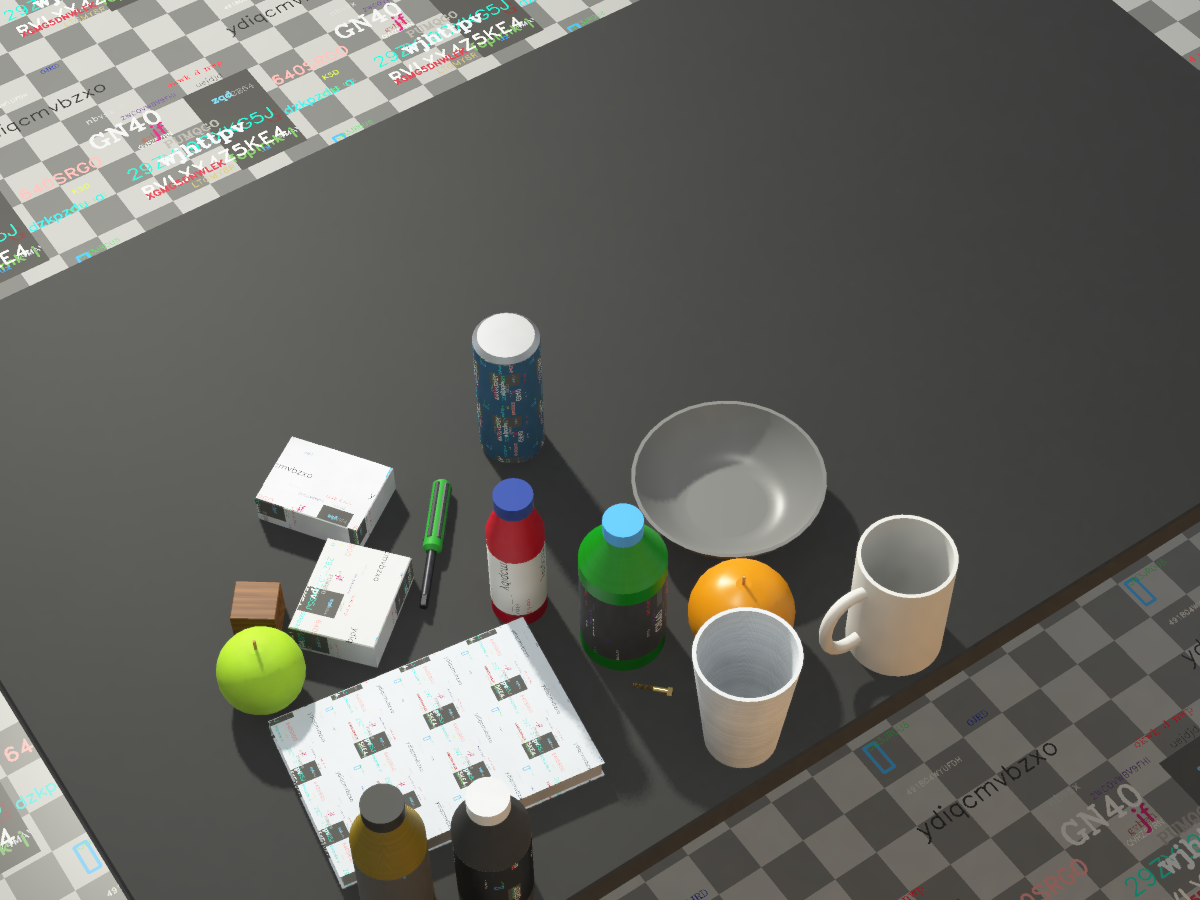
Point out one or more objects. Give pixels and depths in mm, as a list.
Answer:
- cup (745,669): 1661 mm
- bottle (516,554): 1665 mm

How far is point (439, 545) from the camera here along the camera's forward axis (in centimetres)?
177.2

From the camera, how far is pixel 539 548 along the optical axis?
1.676m

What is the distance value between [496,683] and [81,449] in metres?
0.422

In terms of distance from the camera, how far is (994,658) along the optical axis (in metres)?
2.462

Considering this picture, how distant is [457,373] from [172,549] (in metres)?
0.283

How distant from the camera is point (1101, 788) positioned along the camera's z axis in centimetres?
236.3

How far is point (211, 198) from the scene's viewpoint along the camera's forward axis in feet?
9.493

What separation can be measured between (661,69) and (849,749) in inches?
29.87

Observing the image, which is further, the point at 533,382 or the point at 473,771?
the point at 533,382

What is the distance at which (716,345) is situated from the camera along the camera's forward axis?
1.913 meters

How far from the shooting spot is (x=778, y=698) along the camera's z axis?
5.170ft

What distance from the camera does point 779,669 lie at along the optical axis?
1.639m

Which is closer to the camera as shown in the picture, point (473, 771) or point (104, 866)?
point (473, 771)

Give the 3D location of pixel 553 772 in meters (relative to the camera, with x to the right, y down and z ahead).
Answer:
(-0.034, 0.235, 1.642)

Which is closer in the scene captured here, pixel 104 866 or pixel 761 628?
pixel 761 628

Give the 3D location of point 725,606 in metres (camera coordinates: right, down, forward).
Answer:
(0.093, 0.116, 1.667)

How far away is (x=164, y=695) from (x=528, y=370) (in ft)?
1.220
